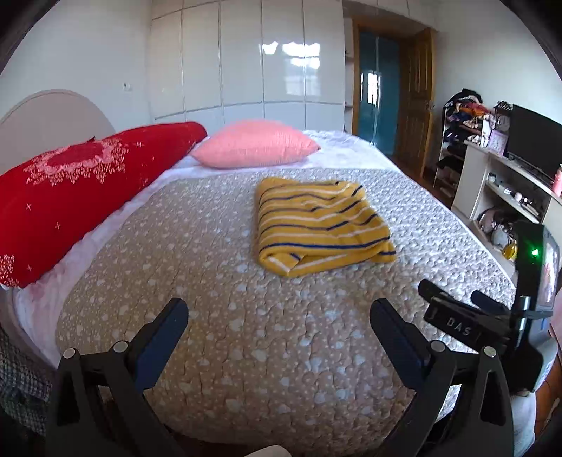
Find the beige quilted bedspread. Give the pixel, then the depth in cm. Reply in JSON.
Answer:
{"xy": [245, 333], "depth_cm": 23.6}

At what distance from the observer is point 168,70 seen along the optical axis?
1.560 metres

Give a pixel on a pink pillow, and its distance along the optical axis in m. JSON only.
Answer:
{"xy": [254, 144], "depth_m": 0.644}

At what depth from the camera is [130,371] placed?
52 mm

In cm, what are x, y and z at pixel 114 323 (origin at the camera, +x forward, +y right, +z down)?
(22.4, -23.6, 12.4)

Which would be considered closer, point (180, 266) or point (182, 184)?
point (180, 266)

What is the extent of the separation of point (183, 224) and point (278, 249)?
0.260 m

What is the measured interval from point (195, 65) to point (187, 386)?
8.195 ft

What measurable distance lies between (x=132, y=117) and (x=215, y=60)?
3.319 feet

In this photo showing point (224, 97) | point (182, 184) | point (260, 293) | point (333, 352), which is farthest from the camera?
point (224, 97)

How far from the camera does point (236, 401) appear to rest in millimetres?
172

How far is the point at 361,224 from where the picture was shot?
1.017 ft

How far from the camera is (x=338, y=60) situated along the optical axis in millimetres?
1644

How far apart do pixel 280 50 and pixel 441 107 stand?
186.4 cm

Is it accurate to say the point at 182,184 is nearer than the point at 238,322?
No

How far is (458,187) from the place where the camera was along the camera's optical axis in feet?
4.402

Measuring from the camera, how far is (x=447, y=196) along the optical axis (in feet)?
5.727

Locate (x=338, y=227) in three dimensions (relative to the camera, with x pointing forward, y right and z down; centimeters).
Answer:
(31.1, 8.8, -1.3)

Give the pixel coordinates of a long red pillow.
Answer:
(81,190)

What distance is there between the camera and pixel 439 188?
1.906 m
